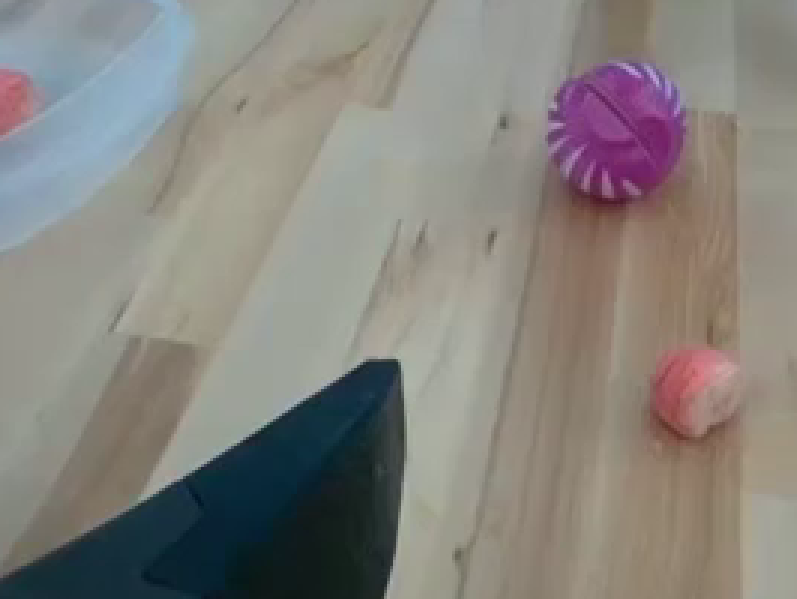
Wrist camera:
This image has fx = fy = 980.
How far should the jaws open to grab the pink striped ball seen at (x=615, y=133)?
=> 52 millimetres
